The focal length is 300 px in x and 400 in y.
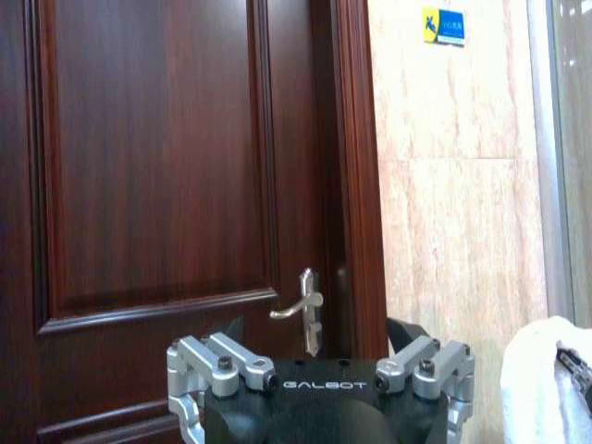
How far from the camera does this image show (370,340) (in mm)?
595

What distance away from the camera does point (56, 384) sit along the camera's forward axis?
52.8 cm

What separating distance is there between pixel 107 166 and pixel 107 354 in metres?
0.267

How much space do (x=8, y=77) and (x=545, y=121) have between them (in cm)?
118.1

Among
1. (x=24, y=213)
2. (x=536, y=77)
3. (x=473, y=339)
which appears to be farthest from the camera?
(x=536, y=77)

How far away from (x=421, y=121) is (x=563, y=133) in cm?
40.4

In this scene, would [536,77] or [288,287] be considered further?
[536,77]

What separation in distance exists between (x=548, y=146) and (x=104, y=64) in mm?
1046

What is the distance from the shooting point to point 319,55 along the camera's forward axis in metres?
0.695

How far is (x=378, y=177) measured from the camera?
0.620 metres

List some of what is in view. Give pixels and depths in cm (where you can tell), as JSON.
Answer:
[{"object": "small blue-and-yellow sticker", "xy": [443, 25], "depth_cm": 72.4}, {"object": "dark wooden door", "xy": [157, 185], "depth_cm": 60.2}, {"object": "beige tiled wall", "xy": [453, 185], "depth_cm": 70.6}, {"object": "white towel", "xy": [541, 384]}]

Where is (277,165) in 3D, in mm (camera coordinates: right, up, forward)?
(-58, 98, 679)

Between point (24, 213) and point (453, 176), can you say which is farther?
point (453, 176)

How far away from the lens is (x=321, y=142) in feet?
2.291

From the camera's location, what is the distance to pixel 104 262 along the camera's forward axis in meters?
0.565

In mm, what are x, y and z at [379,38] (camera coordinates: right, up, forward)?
(168, 307, 667)

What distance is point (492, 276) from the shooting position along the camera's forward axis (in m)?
0.726

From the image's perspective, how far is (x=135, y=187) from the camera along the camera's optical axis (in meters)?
0.589
